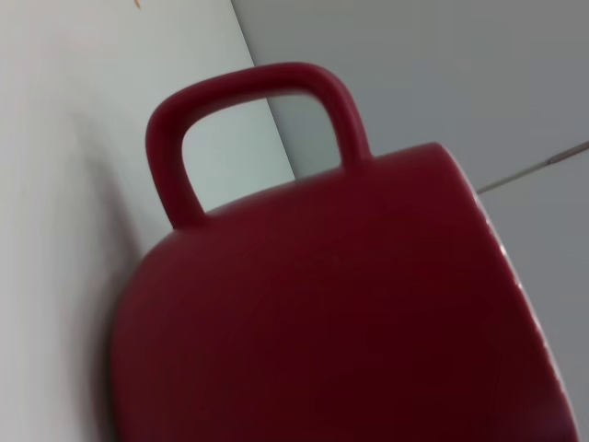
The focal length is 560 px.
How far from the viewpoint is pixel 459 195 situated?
0.11 m

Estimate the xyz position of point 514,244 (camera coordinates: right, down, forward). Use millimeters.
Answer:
(156, 16, 410)

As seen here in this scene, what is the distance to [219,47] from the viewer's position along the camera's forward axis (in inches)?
15.43

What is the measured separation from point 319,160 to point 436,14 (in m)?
0.15

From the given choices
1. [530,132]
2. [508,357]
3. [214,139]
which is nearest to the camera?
[508,357]

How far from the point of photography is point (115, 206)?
16.1cm

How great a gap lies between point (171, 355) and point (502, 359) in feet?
0.21

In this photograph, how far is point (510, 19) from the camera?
0.43m

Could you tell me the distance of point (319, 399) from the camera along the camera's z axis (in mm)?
102

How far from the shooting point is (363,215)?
116 mm

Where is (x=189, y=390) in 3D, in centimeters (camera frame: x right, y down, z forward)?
(-2.2, 3.3, 11.0)

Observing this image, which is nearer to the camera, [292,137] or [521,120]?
[521,120]

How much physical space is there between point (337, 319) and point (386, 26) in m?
0.41

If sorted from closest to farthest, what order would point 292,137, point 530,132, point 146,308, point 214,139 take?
point 146,308
point 214,139
point 530,132
point 292,137

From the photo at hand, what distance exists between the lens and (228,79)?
152 mm

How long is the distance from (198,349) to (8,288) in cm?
3.8

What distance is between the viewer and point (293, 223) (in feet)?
0.40

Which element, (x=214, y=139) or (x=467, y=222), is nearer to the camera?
(x=467, y=222)

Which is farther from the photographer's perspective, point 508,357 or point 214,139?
point 214,139

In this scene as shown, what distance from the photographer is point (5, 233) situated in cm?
11.5

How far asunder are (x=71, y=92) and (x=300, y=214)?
0.09m

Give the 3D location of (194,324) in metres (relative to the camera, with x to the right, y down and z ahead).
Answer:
(-0.022, 0.021, 0.115)

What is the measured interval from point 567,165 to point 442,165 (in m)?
0.33
